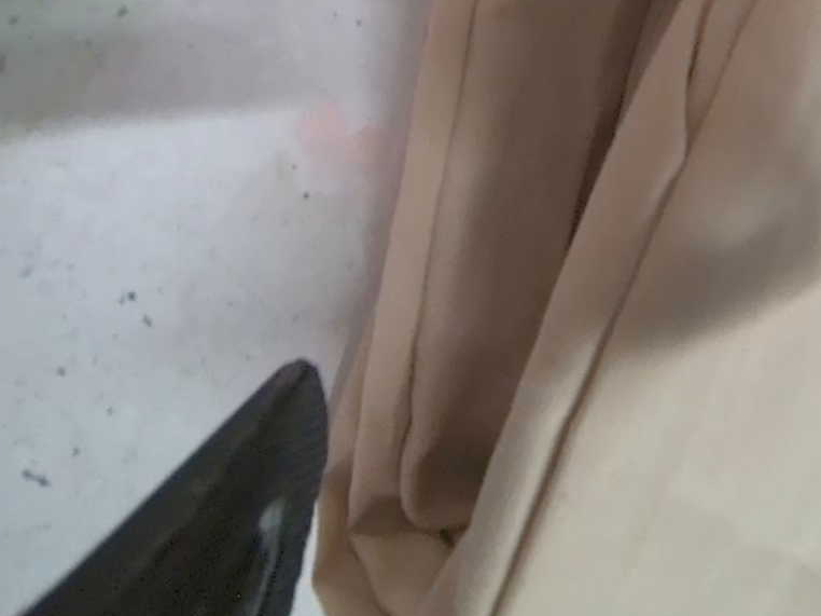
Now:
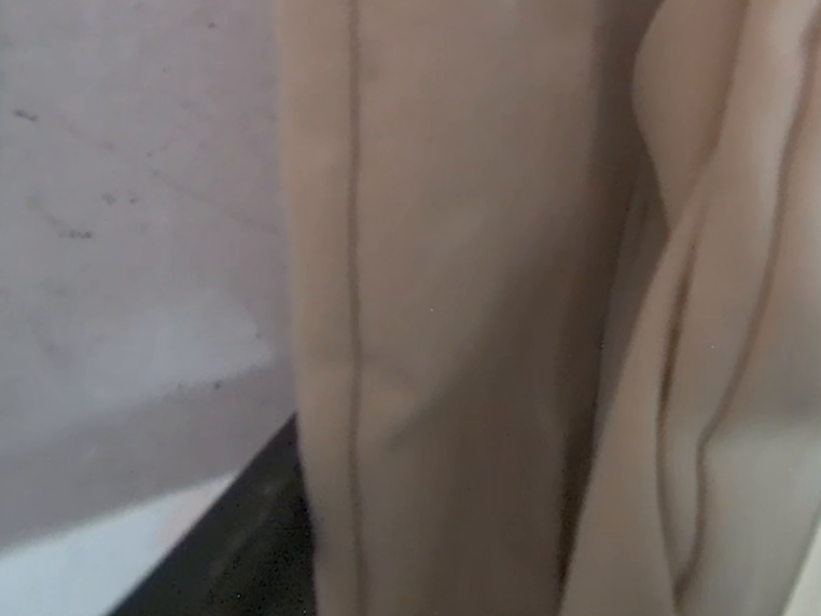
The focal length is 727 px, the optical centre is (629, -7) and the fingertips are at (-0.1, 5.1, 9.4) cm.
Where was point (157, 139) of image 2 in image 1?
out of view
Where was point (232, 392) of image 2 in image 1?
[366, 31]
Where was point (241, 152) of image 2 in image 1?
out of view
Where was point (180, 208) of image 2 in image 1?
out of view
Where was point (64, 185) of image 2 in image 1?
out of view
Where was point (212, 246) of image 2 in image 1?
out of view
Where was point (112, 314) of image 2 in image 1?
out of view
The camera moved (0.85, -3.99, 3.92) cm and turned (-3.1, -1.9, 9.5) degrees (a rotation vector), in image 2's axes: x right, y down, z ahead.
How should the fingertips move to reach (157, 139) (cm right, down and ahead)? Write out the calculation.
In image 1: out of view, so can't triangulate
Depth ≈ 8.2 cm
Right of the camera = (x - centre x) · depth / focal length = (157 - 629) · 8.2 / 727 = -5.3 cm
Down from the camera = (y - centre y) · depth / focal length = (139 - (-7)) · 8.2 / 727 = 1.6 cm
From the fingertips = (right, down, depth) - fingertips = (-5.3, 1.6, 8.2) - (-0.1, 5.1, 9.4) = (-5.2, -3.5, -1.2) cm
Would closing now pinch that exact spot? no
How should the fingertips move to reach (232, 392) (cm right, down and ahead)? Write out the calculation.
In image 1: (366, 31)
Lens distortion: small
With the camera's turn undone = (366, 31) rotated by (3.1, 1.9, -9.5) degrees = (400, 32)
Parallax in y = 32 - 392 = -360 px
Pixels from centre = 32 - (-7) = 39 px
Depth = (focal length · move down - pixels from centre · move ahead) / parallax = (727 · (-3.99) - 39 · 3.92) / (-360) = (-2900.73 - 152.88) / (-360) = -3053.61 / (-360) = 8.5 cm
Right of the camera ≈ -4.6 cm
Down from the camera ≈ 4.3 cm
From the fingertips = (right, down, depth) - fingertips = (-4.6, 4.3, 8.5) - (-0.1, 5.1, 9.4) = (-4.5, -0.8, -0.9) cm
Would closing now pinch that exact spot? maybe
